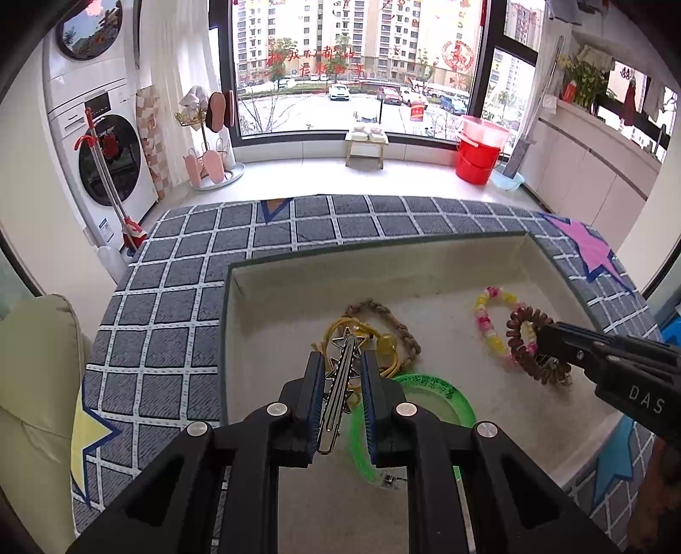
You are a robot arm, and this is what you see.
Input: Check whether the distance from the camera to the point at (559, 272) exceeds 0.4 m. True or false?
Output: false
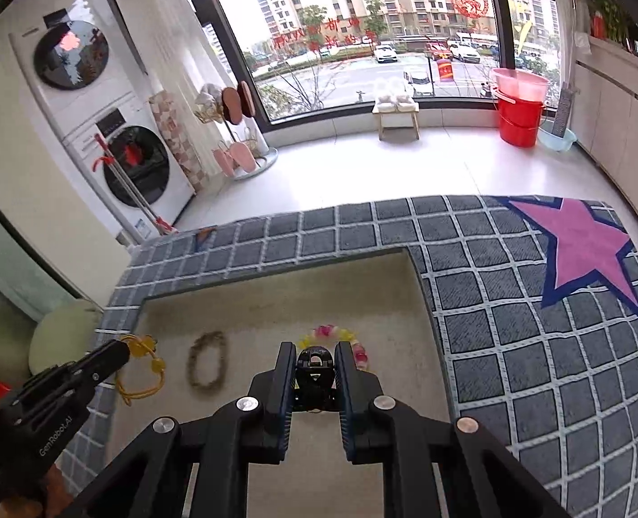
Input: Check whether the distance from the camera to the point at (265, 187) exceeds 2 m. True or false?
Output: false
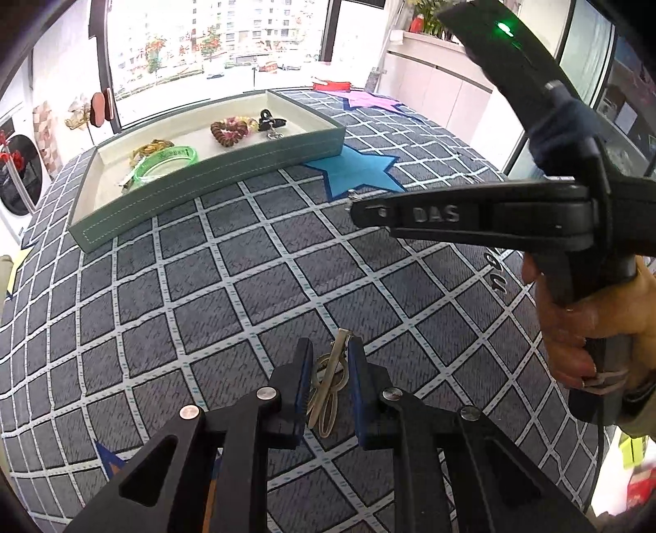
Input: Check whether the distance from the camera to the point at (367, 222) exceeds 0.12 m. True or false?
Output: true
